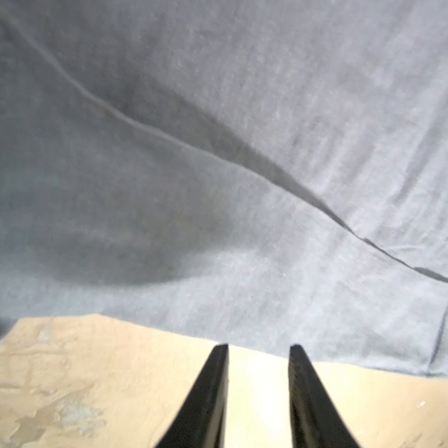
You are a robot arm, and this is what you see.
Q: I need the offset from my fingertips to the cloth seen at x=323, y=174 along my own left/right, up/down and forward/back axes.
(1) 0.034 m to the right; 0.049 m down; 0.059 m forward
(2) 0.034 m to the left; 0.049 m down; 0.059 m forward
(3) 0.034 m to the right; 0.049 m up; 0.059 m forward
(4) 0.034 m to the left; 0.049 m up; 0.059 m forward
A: 3
